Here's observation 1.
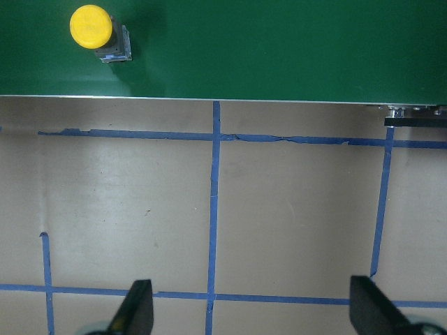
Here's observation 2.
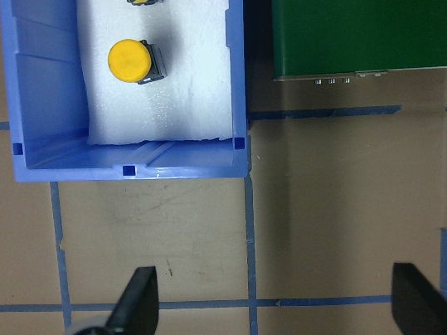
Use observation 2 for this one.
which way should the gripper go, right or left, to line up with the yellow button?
left
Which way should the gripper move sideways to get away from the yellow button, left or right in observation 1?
right
